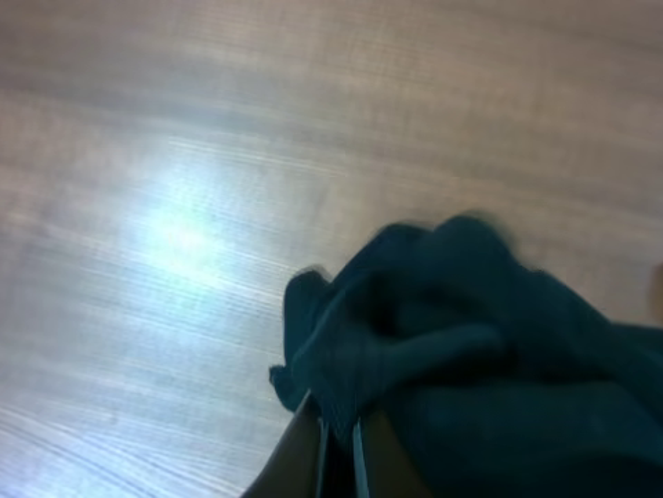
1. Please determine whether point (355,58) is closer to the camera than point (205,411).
No.
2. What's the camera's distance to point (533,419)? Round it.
About 11 inches.
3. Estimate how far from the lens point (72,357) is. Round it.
About 13 inches.
